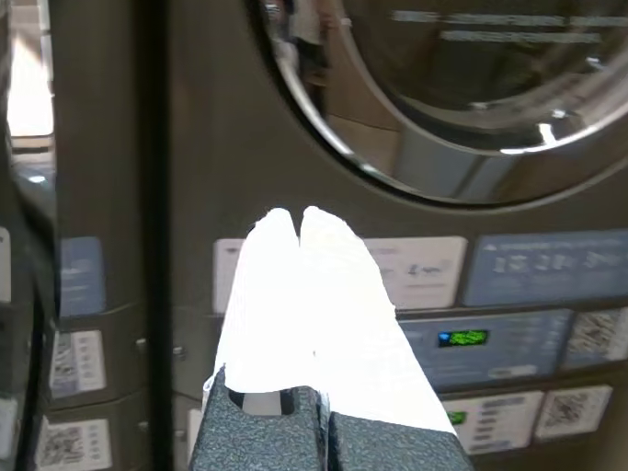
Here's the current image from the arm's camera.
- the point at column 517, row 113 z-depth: 641 mm
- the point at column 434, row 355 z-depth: 756 mm
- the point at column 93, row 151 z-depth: 566 mm
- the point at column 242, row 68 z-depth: 547 mm
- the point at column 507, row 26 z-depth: 597 mm
